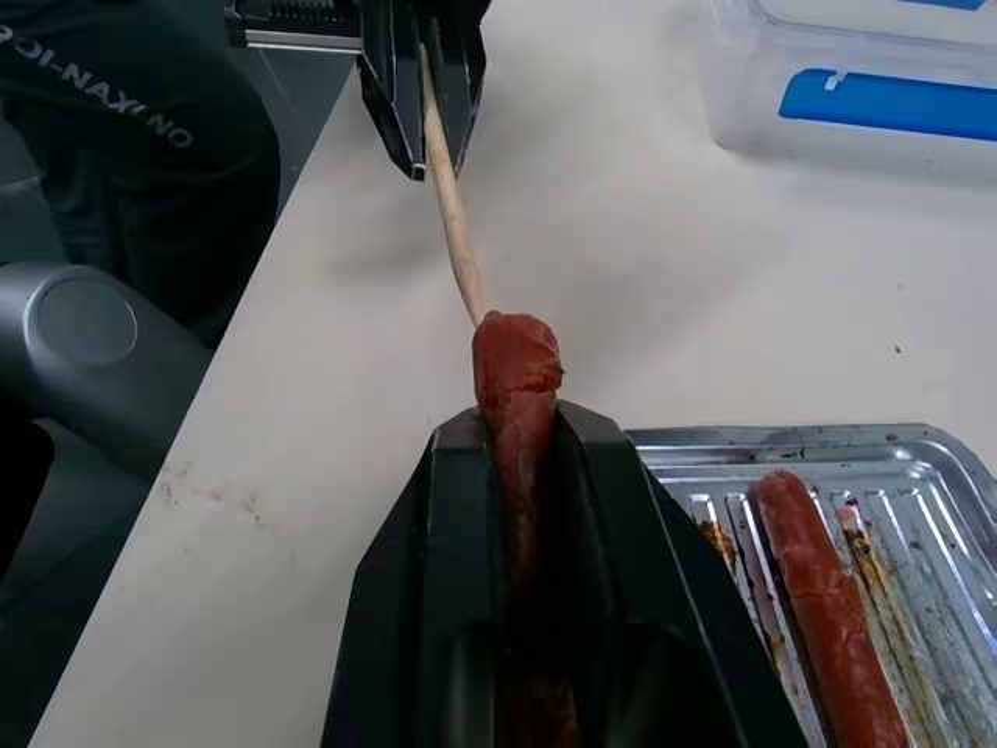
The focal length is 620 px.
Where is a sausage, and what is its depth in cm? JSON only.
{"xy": [860, 705], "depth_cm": 15.1}
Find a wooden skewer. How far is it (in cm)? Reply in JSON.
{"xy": [444, 170], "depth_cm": 15.0}
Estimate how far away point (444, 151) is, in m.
0.151
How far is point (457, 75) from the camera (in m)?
0.165
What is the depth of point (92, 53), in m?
0.472
